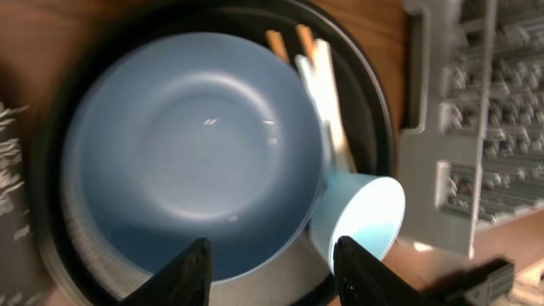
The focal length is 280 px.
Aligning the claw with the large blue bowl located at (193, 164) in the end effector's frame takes 7.4 cm left and 5.0 cm down.
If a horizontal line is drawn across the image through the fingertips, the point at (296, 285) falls below it.
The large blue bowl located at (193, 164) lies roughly 17.9 cm from the fingertips.
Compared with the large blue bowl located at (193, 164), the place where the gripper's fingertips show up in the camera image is lower.
